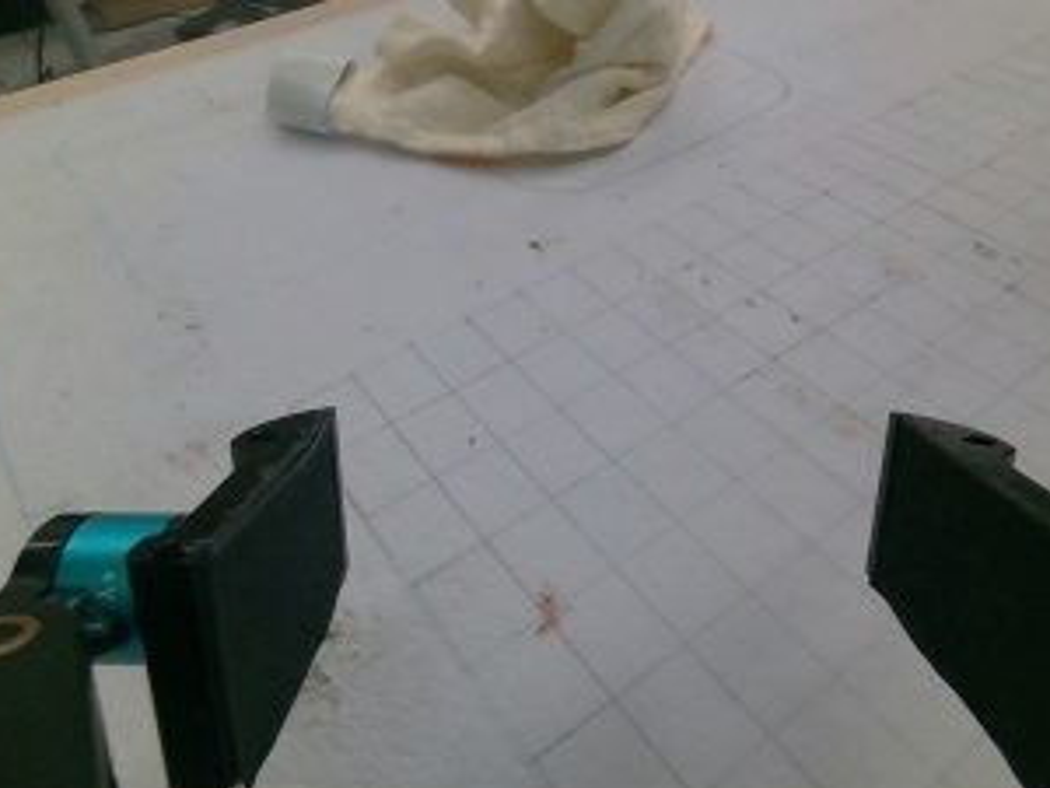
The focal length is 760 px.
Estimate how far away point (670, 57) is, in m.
0.307
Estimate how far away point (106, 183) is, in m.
0.309
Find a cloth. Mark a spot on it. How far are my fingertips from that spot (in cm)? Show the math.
Where the fingertips would meet: at (604, 463), depth ~ 11.2 cm
Cloth: at (537, 82), depth ~ 31.1 cm
Forward = object depth - fingertip depth = 31.1 - 11.2 = 19.9 cm
Right of the fingertips ~ -0.9 cm
Down from the fingertips ~ -14.5 cm
Straight-line distance = sqrt(forward**2 + right**2 + down**2) = sqrt(19.9**2 + (-0.9)**2 + (-14.5)**2) = 24.6 cm
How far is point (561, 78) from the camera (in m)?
0.304
